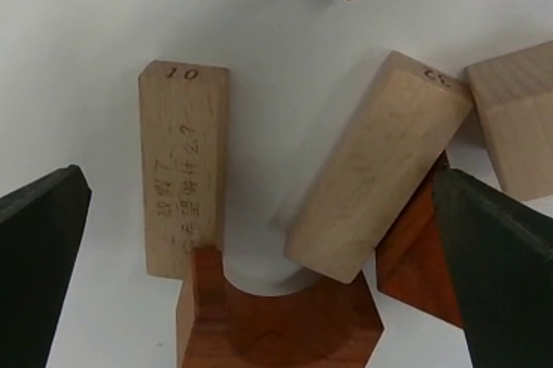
Turn this photo 90° to the right: does the reddish-brown arch block located at x=315, y=335 end up below or above the small tan cube located at x=543, y=97? above
If a plate must go to the right of both the reddish-brown arch block located at x=315, y=335 and the small tan cube located at x=543, y=97 in the image, which one must it go beside, the small tan cube located at x=543, y=97 or the reddish-brown arch block located at x=315, y=335? the small tan cube
